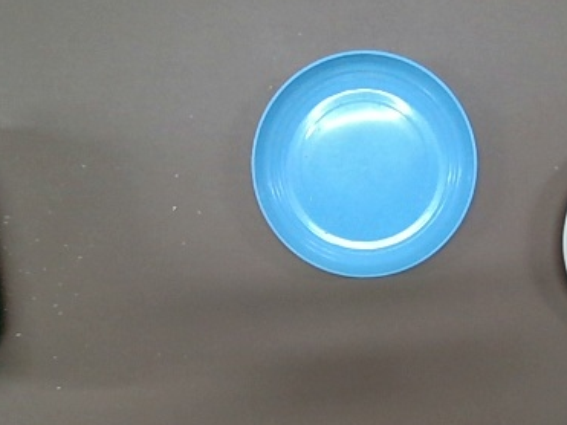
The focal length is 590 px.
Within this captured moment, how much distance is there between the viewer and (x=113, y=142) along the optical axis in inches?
22.52

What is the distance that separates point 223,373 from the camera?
1.908ft

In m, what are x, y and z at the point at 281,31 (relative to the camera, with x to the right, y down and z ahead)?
(0.000, -0.162, 0.545)

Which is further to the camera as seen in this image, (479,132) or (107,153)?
(107,153)

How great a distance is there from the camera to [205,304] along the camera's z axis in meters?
0.577

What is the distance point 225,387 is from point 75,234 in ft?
0.668

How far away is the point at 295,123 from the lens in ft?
1.766

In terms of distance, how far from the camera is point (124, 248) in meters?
0.581

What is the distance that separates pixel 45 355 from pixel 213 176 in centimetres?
24.3

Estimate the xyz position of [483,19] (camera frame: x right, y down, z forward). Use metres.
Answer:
(0.180, -0.174, 0.524)

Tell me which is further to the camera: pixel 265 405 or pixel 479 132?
pixel 265 405

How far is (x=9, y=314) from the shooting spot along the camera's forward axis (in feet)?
1.966

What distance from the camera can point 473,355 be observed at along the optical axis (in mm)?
552

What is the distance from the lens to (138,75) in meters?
0.564

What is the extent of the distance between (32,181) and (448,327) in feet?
1.362

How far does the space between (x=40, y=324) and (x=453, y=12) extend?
48.6 cm

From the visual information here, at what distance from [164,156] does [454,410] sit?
370 mm

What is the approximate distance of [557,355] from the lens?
0.541m

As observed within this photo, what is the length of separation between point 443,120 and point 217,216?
22.6cm

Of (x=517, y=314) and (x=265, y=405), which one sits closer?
(x=517, y=314)

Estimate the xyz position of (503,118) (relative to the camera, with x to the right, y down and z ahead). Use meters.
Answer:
(0.202, -0.087, 0.529)
